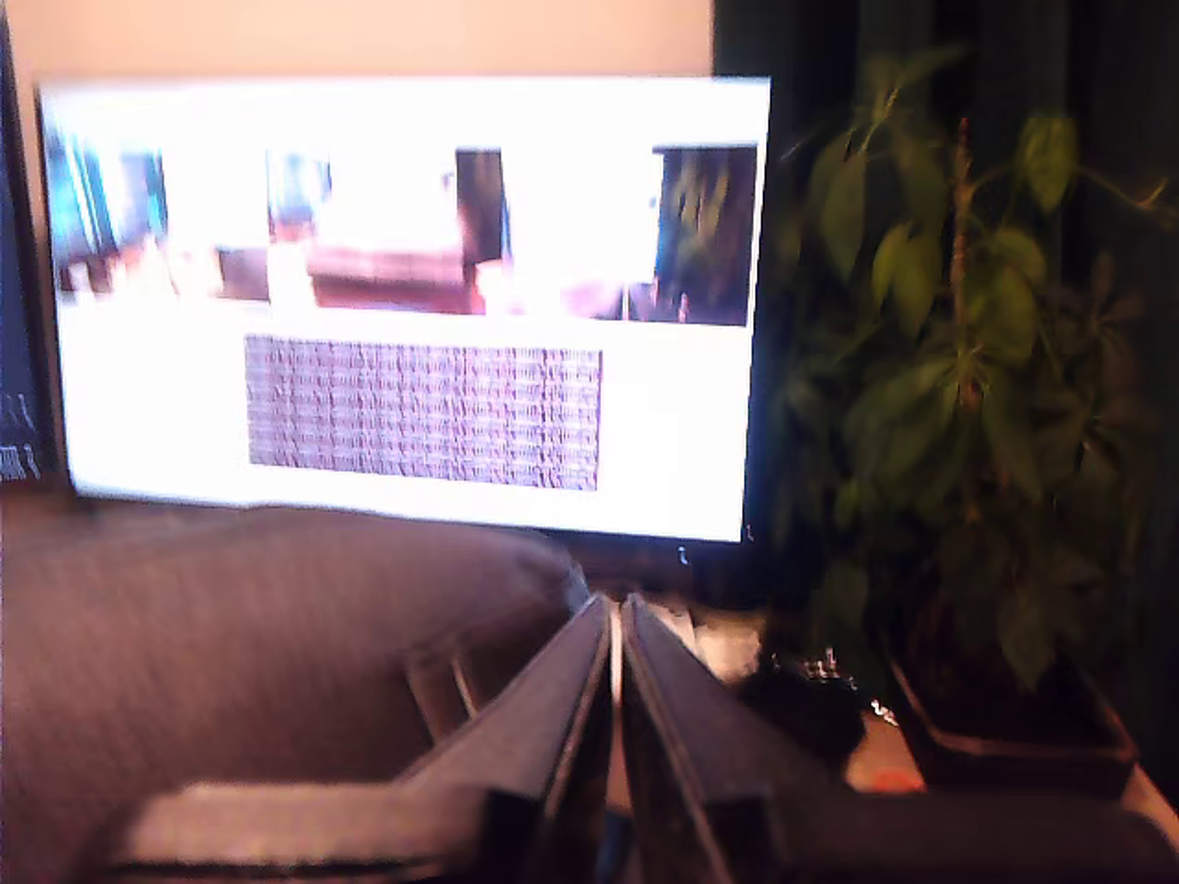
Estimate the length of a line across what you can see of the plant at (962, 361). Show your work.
True span ≈ 35.0 cm
Edge pixels: (938, 687), (976, 176)
Span in pixels = √((976 - 938)² + (687 - 176)²) = 512 px
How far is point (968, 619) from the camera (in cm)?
57.8
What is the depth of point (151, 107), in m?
0.60
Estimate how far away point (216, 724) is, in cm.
26.3
